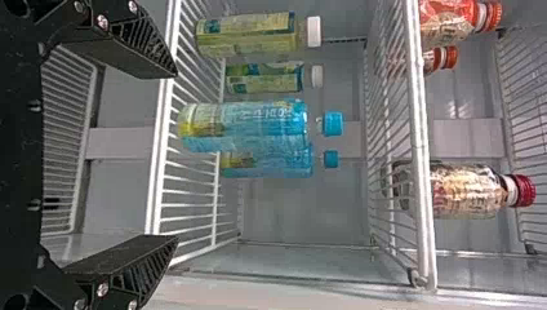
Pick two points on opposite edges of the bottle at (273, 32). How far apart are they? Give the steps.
Physical size ≈ 17.4 cm
Edge pixels: (196, 38), (320, 30)
Size in the image = √((320 − 196)² + (38 − 30)²) = 124 px
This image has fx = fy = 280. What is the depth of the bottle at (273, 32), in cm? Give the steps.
Distance from the camera = focal length × physical size / size in the image = 280 × 17.4 / 124 = 39.3 cm
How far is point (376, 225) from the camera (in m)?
0.570
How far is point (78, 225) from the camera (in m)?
0.714
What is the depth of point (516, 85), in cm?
56.8
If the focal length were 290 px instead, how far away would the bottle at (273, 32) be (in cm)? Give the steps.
Distance from the camera = focal length × physical size / size in the image = 290 × 17.4 / 124 = 40.7 cm
